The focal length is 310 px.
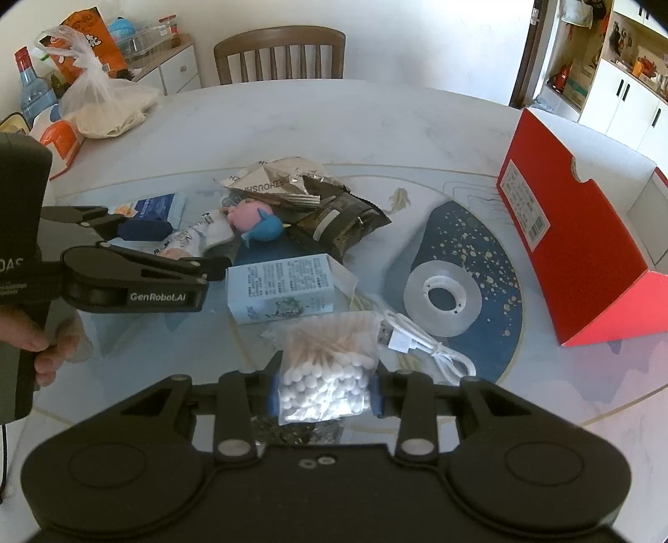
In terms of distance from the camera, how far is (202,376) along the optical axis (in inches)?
6.55

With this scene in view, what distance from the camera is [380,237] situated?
0.243 m

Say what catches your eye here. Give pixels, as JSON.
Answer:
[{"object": "blue carton", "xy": [283, 288]}]

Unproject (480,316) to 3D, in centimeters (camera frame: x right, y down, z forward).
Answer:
(10.2, 2.0, 20.2)

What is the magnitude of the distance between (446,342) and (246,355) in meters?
0.126

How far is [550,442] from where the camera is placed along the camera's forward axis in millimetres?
50

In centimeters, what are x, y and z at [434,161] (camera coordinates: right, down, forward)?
(11.7, -14.9, 33.3)

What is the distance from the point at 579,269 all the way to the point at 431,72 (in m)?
0.987

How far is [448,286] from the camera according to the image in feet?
0.707

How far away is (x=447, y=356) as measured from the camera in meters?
0.184

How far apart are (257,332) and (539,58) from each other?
111.5cm

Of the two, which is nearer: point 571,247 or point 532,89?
point 571,247

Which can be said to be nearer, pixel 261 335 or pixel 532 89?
pixel 261 335

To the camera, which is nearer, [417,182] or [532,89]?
[417,182]

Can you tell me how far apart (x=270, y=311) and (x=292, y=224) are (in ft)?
0.238

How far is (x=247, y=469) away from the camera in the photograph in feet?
0.165

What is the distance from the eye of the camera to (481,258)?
0.764 ft

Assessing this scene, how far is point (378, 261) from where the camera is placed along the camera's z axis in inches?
8.96
